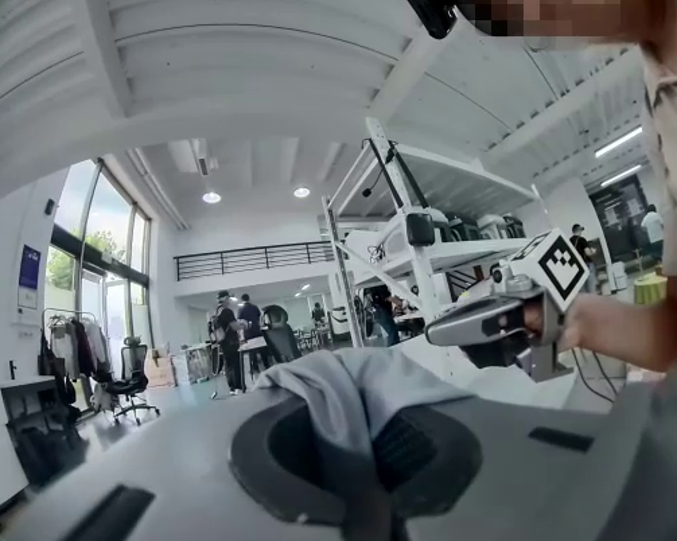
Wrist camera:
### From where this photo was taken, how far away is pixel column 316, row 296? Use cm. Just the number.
789

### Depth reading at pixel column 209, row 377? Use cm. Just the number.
404

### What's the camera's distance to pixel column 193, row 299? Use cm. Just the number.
613

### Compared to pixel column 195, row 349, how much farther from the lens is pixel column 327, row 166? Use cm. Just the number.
237

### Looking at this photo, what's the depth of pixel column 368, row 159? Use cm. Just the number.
82

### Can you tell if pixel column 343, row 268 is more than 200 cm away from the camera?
no

